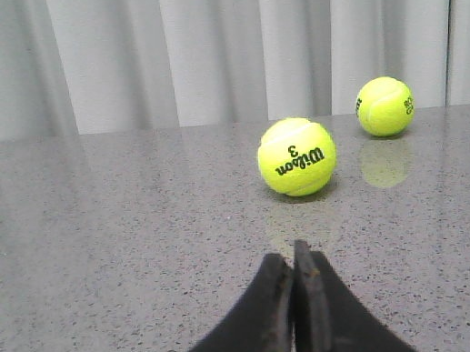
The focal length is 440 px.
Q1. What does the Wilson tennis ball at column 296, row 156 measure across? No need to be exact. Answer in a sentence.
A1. A grasp on the Wilson tennis ball at column 296, row 156 requires a jaw opening of about 0.07 m.

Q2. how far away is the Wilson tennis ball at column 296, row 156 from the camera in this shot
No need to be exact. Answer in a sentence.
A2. Measured from the camera, the Wilson tennis ball at column 296, row 156 is 0.37 m away.

